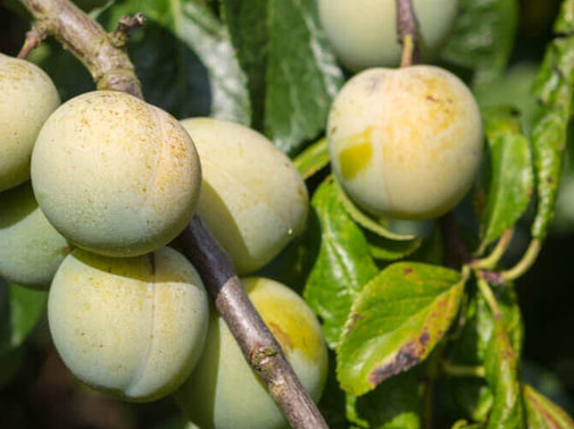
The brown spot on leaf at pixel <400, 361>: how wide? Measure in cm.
0.4 centimeters.
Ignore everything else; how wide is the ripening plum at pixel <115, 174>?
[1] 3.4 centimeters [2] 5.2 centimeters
[1]
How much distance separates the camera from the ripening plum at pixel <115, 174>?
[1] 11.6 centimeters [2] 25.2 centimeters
[2]
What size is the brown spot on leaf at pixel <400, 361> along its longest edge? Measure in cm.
1.6 centimeters.
